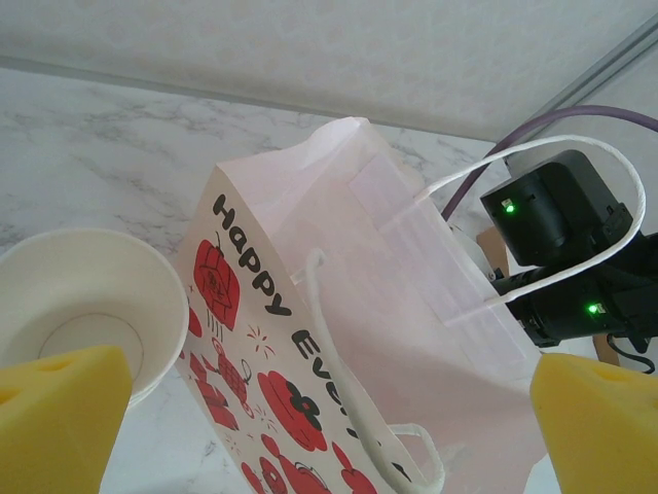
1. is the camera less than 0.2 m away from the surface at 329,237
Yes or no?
no
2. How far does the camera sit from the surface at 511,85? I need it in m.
Its depth is about 0.711 m.
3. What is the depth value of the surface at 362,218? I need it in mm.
Roughly 287 mm.
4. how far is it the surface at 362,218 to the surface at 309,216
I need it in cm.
It comes to 5.4 cm.
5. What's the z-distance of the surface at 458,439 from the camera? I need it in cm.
Its depth is about 25.4 cm.
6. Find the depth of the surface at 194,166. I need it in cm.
The camera is 49.1 cm from the surface at 194,166.
